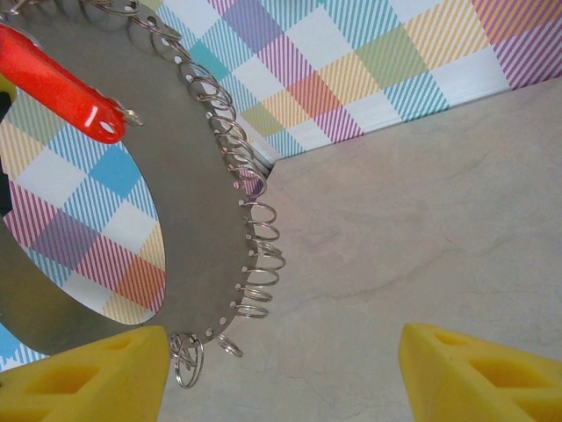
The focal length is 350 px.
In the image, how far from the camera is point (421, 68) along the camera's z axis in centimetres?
53.6

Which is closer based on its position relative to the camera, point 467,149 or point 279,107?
point 467,149

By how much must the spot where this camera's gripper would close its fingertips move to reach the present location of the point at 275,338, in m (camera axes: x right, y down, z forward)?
(-0.004, 0.162, 0.447)

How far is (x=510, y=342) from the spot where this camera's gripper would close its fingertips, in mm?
327

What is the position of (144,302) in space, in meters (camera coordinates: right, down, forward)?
(-0.289, 0.198, 0.749)

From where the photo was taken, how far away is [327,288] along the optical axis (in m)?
0.524

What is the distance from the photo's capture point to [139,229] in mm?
756

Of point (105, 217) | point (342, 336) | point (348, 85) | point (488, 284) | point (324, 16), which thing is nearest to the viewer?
point (488, 284)

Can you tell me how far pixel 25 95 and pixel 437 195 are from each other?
74.8 cm

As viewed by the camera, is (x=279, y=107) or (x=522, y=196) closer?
(x=522, y=196)

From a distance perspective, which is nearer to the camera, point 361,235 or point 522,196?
point 522,196

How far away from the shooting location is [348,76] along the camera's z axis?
610mm

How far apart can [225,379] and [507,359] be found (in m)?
0.566

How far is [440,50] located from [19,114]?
28.99 inches

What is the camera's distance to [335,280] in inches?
20.62

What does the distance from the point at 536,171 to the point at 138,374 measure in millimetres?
474

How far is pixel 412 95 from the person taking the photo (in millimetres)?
585

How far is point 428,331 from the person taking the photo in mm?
83

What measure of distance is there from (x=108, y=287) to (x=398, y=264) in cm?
57.2

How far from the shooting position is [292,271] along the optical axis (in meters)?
0.607

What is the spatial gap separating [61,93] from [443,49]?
1.751ft

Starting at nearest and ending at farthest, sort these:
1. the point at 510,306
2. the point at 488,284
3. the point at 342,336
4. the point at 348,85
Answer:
the point at 510,306
the point at 488,284
the point at 342,336
the point at 348,85

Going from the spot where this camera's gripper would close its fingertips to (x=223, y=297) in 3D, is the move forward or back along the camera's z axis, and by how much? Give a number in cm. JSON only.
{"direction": "forward", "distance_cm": 8.6}

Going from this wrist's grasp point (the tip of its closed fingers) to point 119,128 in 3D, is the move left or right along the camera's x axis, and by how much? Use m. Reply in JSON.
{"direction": "left", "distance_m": 0.059}

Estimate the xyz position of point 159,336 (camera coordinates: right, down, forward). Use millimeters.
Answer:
(-31, 32, 90)

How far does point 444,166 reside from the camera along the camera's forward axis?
19.82 inches

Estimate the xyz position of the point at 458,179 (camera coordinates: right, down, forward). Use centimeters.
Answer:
(25.0, -4.4, 47.2)
